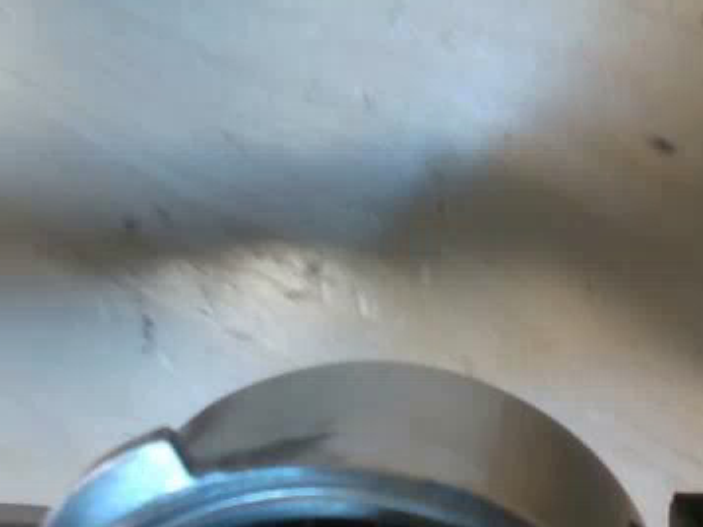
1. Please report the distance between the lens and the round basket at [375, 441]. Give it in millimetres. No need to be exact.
around 98 mm
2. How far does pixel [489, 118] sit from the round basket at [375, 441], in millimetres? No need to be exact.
around 130 mm
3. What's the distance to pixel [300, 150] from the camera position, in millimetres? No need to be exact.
around 228 mm
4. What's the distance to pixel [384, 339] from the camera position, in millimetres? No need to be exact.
around 233 mm
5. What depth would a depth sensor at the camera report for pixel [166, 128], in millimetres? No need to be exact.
around 232 mm
